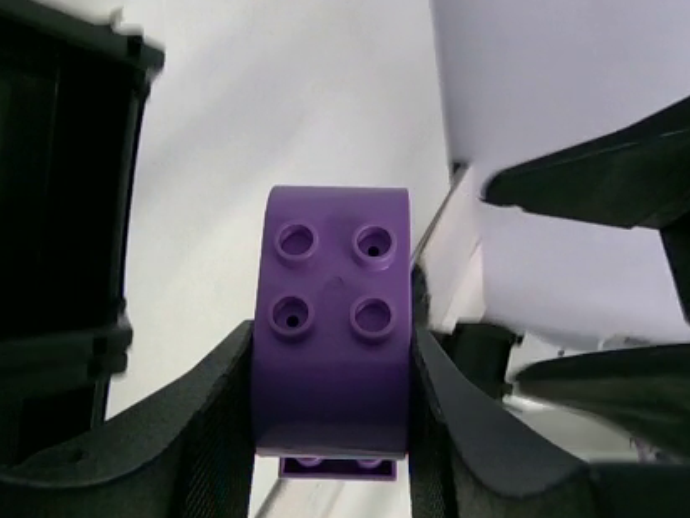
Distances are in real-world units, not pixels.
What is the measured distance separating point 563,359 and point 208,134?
29.1cm

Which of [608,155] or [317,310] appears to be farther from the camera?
[608,155]

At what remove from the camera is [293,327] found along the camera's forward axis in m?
0.129

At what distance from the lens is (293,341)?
0.127 meters

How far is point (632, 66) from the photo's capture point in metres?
0.672

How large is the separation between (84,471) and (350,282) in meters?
0.070

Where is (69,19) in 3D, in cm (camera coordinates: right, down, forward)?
(-9.1, -7.9, 21.7)

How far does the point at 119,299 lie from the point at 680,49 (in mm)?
600

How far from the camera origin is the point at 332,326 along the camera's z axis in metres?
0.128

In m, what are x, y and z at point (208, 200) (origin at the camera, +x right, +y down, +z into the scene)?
(-0.085, -0.037, 0.412)

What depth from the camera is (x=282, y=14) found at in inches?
17.74

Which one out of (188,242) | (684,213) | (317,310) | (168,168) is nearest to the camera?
(317,310)

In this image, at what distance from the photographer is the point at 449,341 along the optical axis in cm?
64.0

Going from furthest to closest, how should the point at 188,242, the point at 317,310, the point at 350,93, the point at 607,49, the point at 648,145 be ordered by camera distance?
the point at 607,49 → the point at 350,93 → the point at 188,242 → the point at 648,145 → the point at 317,310

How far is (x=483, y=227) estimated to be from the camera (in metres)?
0.917

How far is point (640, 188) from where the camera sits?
0.202 m

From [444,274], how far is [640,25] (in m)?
0.350

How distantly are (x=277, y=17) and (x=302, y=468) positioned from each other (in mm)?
367

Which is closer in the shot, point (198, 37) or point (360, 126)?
point (198, 37)

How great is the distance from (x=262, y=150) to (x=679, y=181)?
305mm

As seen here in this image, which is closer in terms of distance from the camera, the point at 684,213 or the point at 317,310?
the point at 317,310

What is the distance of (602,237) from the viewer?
0.837 metres

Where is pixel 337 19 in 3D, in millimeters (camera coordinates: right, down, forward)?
(-6, -189, 517)
